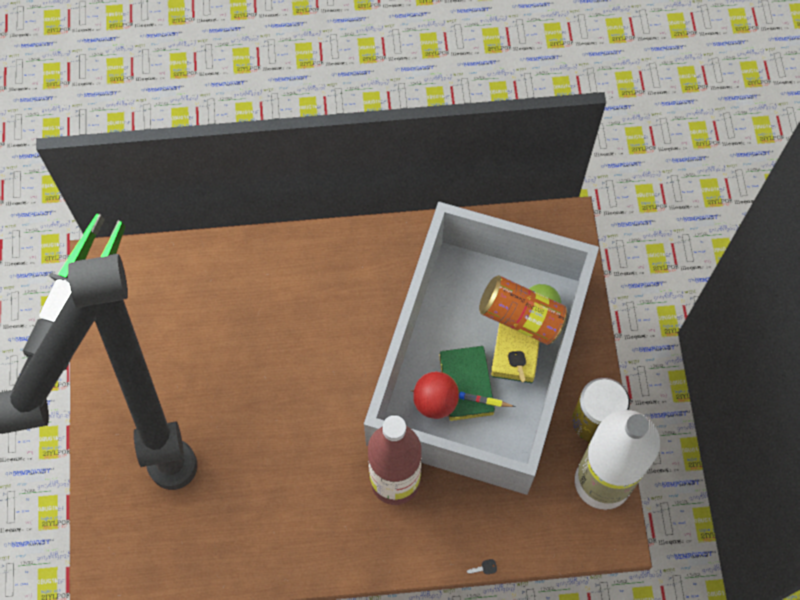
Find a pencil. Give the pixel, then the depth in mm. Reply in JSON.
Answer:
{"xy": [484, 400], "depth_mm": 1991}

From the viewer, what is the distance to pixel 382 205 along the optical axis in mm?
2299

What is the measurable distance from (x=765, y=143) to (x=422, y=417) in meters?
1.457

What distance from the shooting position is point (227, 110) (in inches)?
122.48

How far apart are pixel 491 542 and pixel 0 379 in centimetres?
138.2

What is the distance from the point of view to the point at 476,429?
2015 mm

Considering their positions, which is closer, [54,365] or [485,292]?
[54,365]

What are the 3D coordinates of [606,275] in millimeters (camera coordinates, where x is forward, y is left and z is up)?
(2951, -473, 56)

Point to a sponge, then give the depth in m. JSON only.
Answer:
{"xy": [468, 380], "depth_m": 2.018}

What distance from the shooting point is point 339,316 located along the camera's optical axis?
2.088 metres

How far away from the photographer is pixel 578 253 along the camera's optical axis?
2.013 m

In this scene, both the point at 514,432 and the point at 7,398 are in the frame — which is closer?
the point at 7,398

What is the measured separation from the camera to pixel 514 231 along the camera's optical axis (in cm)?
201.2

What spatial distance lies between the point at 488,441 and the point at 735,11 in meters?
1.680

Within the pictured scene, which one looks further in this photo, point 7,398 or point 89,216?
point 89,216

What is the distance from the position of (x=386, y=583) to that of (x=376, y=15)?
1.710 meters

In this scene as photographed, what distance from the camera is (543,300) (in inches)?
76.89

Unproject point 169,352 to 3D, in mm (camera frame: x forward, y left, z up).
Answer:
(2066, 369, -84)

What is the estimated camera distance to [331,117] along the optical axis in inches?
79.57
